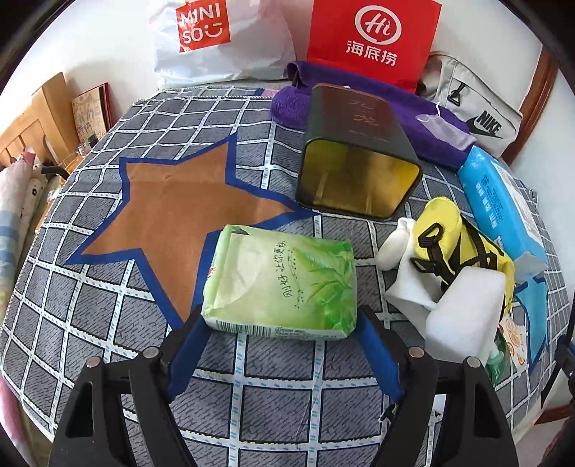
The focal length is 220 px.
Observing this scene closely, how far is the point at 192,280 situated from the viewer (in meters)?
0.125

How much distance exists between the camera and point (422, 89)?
0.307m

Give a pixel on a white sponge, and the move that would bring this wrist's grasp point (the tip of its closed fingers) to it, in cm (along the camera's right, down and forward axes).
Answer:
(464, 313), offset (7.7, -0.8, -6.2)

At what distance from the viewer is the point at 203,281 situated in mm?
125

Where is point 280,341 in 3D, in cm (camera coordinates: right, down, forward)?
(-0.2, 5.0, 11.3)

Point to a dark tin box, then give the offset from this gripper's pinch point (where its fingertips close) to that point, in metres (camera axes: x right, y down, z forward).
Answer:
(359, 158), offset (0.046, -0.090, -0.011)

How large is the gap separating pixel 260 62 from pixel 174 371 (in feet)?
1.292

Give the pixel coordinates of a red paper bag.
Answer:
(374, 40)

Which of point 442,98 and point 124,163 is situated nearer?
point 124,163

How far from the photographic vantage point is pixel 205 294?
0.096 m

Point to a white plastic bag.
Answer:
[216, 40]

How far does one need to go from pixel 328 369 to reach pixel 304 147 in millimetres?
128

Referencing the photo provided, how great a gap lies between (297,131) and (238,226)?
0.163 m

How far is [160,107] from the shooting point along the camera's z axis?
9.05 inches

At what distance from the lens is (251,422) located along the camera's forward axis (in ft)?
0.296

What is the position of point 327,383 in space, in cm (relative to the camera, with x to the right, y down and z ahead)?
(2.4, 7.3, 10.4)

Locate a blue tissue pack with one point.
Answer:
[503, 201]

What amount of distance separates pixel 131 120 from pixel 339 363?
0.359m

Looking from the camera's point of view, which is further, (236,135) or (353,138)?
(236,135)

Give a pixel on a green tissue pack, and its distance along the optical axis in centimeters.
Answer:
(280, 284), 10.0 centimeters

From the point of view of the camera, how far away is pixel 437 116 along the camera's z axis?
29.8 centimetres

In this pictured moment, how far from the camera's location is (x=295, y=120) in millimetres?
212

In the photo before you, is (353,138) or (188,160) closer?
(353,138)
